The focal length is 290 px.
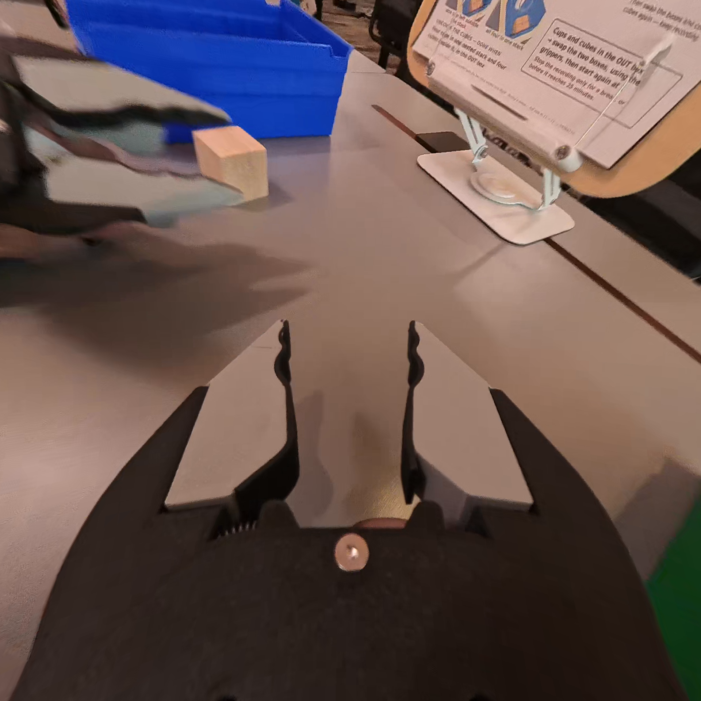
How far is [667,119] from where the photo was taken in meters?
0.243

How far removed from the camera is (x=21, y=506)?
6.01 inches

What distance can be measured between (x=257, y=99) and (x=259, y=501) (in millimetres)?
469

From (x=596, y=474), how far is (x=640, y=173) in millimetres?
262

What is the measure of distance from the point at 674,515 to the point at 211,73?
0.594m

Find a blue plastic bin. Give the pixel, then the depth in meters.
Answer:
[212,64], 0.317 meters

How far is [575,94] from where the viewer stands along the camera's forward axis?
0.275 meters

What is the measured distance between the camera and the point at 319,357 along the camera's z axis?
0.779 ft

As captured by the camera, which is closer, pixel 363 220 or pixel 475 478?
pixel 475 478

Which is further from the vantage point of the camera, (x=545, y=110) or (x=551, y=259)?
(x=551, y=259)

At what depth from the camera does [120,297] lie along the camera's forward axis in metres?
0.232

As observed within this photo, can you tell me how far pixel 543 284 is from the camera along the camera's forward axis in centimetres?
35.1

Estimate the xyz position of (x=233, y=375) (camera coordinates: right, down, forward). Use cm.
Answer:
(-3.8, 0.8, 9.6)

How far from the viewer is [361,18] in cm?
407.3

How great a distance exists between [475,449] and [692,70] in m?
0.374

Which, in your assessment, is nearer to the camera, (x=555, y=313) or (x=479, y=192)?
(x=555, y=313)

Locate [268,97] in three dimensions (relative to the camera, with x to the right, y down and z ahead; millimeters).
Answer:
(-103, -319, 371)

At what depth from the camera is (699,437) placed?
0.885 feet
